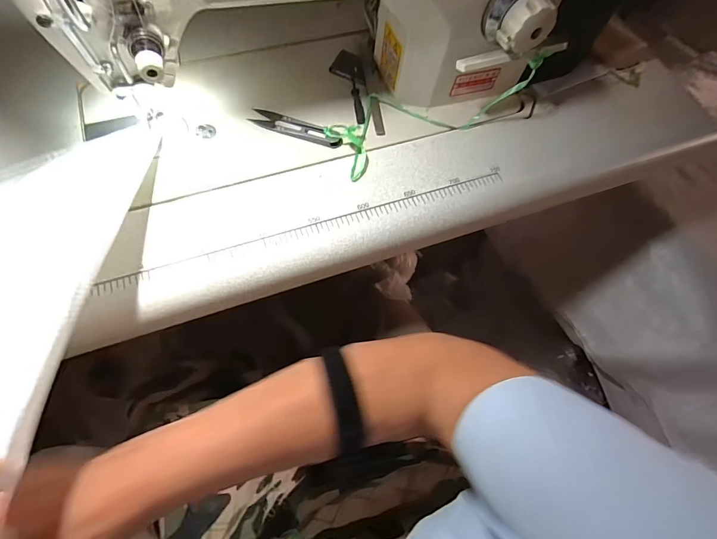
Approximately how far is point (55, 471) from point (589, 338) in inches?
25.66

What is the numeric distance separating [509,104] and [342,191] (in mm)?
220

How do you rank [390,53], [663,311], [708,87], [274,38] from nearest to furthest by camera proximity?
[390,53], [274,38], [663,311], [708,87]

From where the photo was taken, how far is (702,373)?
0.502 meters

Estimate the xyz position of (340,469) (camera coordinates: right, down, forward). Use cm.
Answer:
(-1.7, 18.8, 36.2)

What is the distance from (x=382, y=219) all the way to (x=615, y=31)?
1.192 feet

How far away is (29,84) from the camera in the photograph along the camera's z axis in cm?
40.0

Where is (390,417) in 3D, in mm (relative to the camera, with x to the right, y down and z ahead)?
(20, 92, 239)

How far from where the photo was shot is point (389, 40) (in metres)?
0.396

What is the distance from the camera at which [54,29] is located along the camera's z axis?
25.1cm

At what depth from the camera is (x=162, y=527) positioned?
0.416 m

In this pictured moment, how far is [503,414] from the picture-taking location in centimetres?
21.1

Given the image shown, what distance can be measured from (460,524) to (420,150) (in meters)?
0.326

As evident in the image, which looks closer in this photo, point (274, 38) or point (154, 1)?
point (154, 1)

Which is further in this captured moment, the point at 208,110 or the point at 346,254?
the point at 208,110

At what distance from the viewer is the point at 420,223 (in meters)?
0.376

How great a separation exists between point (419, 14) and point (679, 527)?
374 mm

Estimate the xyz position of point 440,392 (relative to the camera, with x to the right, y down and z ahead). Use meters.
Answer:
(0.050, 0.075, 0.236)

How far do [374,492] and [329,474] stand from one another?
50 millimetres

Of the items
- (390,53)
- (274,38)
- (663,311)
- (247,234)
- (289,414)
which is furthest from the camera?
(663,311)

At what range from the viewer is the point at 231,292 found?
341mm

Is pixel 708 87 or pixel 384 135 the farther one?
pixel 708 87

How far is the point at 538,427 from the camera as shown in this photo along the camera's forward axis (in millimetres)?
196
